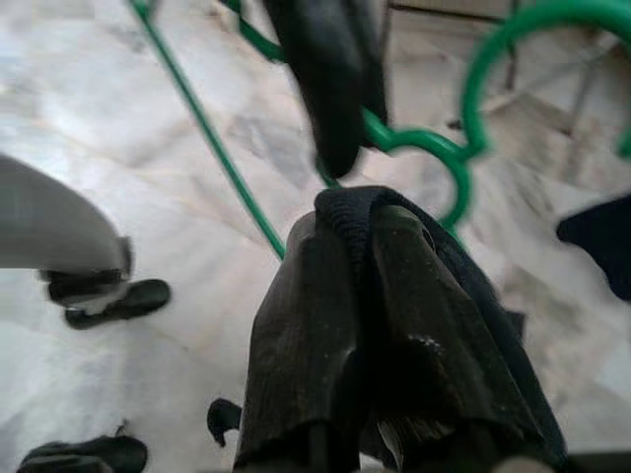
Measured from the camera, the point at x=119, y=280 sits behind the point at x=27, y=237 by 5.9 inches.
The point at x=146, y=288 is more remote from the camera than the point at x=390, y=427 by 26.4 inches.
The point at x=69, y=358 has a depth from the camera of 27.0 inches.
